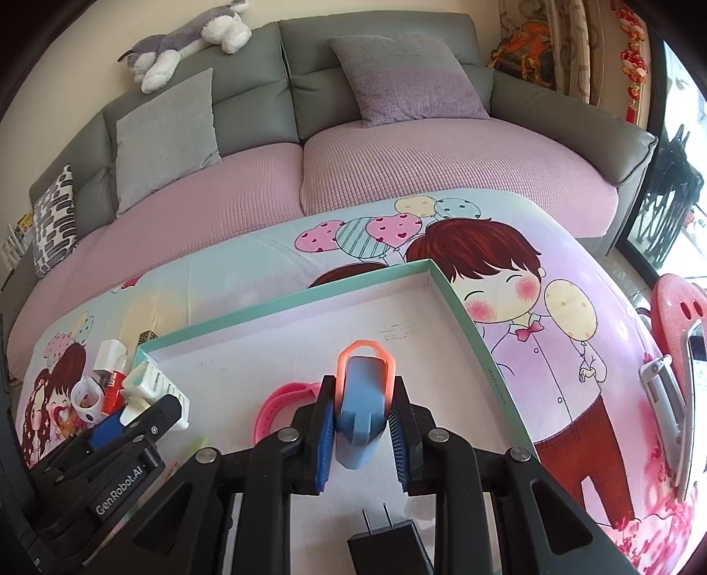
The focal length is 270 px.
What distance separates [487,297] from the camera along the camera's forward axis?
8.49 inches

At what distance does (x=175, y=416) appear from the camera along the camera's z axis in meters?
0.14

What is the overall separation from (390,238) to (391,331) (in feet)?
0.38

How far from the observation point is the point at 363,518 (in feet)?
0.43

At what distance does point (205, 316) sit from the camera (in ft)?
0.83

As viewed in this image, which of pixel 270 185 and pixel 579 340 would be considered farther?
pixel 270 185

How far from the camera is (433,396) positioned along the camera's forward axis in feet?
0.58

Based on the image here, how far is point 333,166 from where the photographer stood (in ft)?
1.50

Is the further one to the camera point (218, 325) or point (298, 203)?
point (298, 203)

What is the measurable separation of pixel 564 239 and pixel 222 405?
40.2 centimetres

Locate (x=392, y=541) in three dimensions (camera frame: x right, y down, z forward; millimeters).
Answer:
(17, 119, 104)

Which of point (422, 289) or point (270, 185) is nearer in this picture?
point (422, 289)

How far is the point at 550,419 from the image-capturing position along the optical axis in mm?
144

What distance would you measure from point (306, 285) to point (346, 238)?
0.245 ft

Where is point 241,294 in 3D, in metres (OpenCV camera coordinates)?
(-0.123, -0.018, 0.265)

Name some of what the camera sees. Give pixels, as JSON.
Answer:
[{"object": "grey sofa", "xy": [322, 74]}, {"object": "bright window", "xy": [689, 146]}, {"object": "plush husky", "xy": [190, 37]}]

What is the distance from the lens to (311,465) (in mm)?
68

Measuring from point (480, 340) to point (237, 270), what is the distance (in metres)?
0.26
